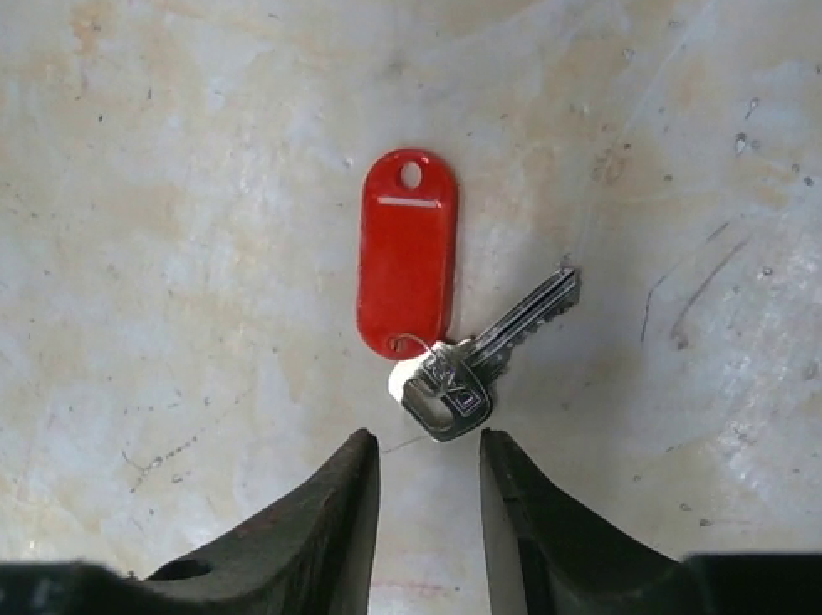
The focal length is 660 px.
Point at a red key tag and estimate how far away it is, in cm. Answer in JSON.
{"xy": [410, 188], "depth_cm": 14.9}
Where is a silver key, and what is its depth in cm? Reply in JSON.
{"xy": [443, 387], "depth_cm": 15.9}
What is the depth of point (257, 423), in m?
0.178
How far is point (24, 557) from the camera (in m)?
0.215
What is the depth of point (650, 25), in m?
0.131
